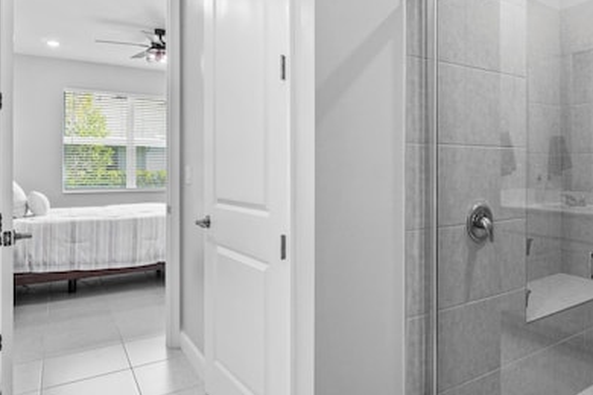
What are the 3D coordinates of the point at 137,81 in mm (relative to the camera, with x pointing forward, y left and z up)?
(7272, 2412, 1824)

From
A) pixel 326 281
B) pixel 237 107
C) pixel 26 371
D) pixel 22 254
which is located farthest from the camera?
pixel 22 254

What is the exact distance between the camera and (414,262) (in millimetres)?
1652

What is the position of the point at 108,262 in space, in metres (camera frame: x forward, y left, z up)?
(4.68, 1.78, -0.61)

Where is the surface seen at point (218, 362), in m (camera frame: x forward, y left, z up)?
(2.29, 0.36, -0.79)

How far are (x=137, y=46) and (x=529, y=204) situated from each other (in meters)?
5.82

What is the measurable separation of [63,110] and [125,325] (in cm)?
442

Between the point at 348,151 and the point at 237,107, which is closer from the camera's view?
the point at 348,151

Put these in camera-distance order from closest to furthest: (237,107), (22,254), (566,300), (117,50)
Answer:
(566,300) < (237,107) < (22,254) < (117,50)

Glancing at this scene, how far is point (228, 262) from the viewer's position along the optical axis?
6.98 ft

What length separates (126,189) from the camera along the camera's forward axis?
287 inches

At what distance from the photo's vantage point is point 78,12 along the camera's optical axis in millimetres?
4907

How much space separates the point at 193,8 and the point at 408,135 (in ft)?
6.02

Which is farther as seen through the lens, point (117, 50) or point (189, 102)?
point (117, 50)

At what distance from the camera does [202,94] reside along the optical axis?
2614 mm

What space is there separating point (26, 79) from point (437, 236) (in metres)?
6.75

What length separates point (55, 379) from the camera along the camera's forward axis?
2775mm

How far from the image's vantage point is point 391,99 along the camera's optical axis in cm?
157

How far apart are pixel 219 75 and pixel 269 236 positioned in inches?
36.7

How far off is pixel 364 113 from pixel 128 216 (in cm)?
383

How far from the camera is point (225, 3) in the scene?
2.13 meters

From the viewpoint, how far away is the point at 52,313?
4.01m

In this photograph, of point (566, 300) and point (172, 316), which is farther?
point (172, 316)
